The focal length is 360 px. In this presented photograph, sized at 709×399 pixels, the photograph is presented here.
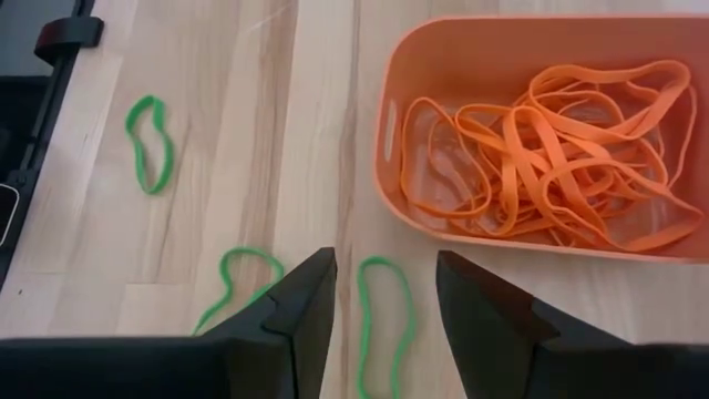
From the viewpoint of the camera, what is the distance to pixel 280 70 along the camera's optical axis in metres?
0.25

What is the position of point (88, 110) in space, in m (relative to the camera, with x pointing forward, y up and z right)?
(0.266, 0.069, -0.201)

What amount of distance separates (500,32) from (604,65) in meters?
0.05

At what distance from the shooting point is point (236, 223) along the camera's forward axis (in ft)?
0.72

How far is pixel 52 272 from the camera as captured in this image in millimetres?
229

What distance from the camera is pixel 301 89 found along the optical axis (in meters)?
0.24

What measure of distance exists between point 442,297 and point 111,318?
209 millimetres

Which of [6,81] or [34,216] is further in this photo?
[6,81]

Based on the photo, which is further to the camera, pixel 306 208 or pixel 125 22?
pixel 125 22

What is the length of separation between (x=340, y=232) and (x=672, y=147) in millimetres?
168

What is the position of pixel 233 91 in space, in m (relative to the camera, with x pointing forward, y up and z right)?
(0.249, 0.077, -0.085)

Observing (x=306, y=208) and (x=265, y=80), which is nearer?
(x=306, y=208)

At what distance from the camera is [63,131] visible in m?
0.26

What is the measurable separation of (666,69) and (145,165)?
0.30 m

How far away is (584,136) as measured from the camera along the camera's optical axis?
161 millimetres

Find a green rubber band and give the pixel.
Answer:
[381, 316]

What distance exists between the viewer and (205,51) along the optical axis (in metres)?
0.26

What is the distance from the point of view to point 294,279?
0.08 m
